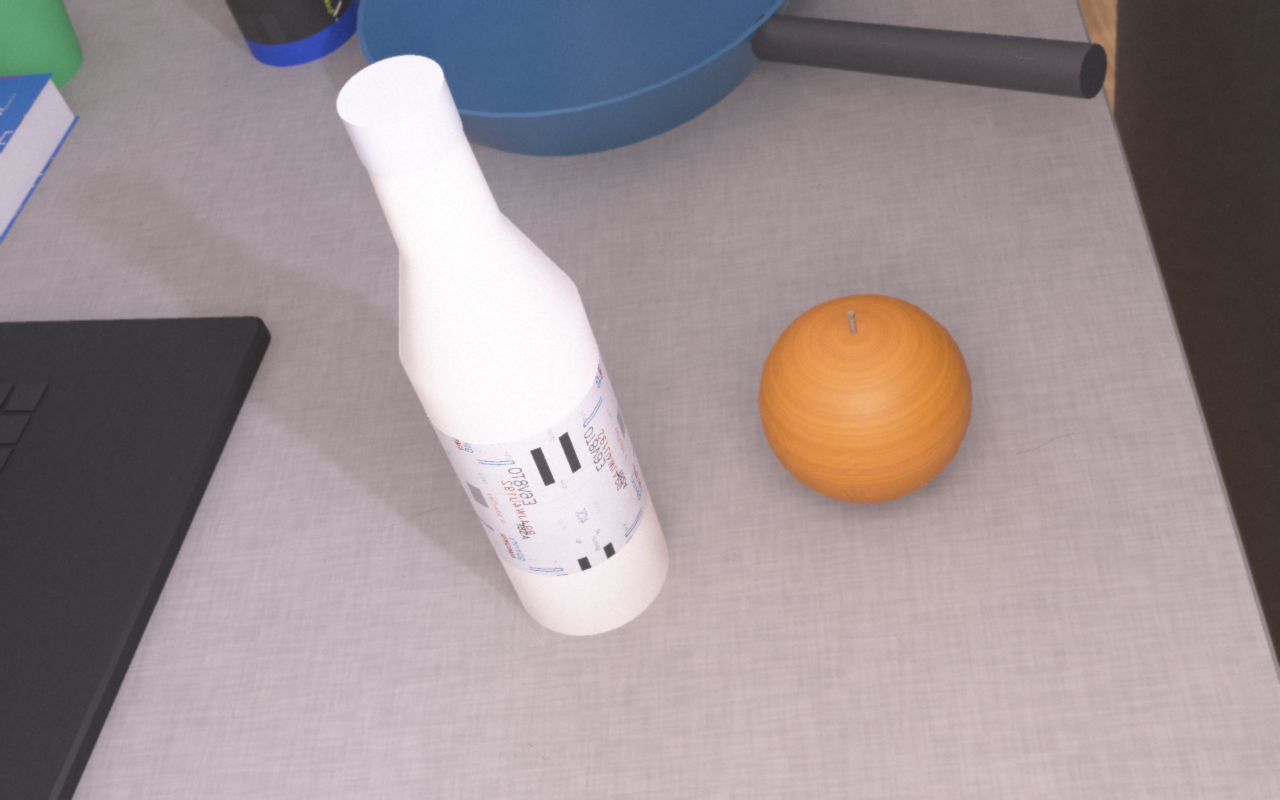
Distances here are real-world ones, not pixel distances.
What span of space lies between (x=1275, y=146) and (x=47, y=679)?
3.093 feet

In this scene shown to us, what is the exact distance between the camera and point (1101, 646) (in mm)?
504

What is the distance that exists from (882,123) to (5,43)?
1.634 ft

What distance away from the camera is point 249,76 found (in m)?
0.844

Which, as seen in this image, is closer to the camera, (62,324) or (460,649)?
(460,649)

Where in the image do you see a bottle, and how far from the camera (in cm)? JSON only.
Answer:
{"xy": [505, 365], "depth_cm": 44.5}

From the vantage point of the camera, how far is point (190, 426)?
0.652 metres

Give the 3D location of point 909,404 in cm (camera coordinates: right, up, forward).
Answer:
(9.3, -0.2, 51.2)

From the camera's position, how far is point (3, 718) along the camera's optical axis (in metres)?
0.570

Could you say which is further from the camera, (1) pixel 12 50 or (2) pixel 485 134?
(1) pixel 12 50

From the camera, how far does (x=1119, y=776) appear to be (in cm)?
47.4

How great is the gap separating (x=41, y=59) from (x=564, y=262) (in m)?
0.381

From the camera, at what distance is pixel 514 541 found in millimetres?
511

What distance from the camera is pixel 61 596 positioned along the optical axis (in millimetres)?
604

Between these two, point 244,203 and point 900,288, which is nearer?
point 900,288

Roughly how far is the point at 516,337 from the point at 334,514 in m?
0.206

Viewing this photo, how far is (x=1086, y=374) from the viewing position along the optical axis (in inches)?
22.84

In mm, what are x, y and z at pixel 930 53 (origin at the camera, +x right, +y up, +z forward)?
(124, 148, 635)
